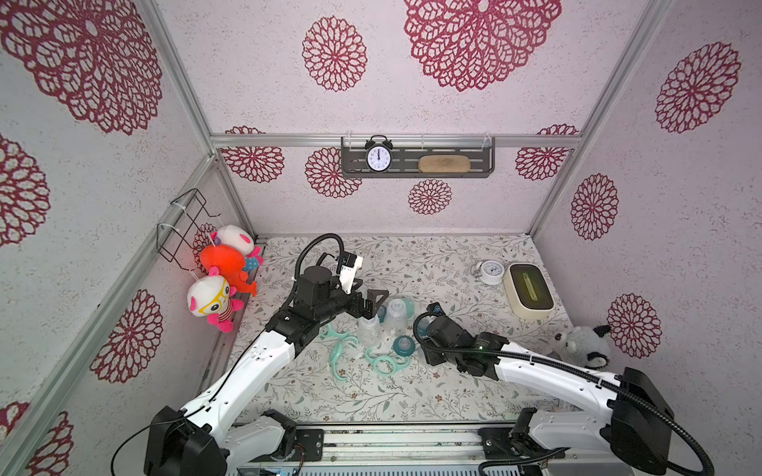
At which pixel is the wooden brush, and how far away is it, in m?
(427, 164), 0.926 m
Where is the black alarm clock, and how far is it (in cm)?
(379, 154), 91.2 cm
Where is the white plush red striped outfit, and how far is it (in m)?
(210, 295), 0.819 m
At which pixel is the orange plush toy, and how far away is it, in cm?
(225, 258), 89.1 cm
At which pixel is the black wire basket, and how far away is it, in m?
(186, 215), 0.806 m
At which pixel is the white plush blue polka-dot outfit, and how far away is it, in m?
(237, 237), 0.952 m
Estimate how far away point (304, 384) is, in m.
0.857
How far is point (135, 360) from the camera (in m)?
0.684
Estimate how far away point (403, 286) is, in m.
1.081
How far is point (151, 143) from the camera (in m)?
0.724
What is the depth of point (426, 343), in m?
0.733
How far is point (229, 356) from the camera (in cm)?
92.1
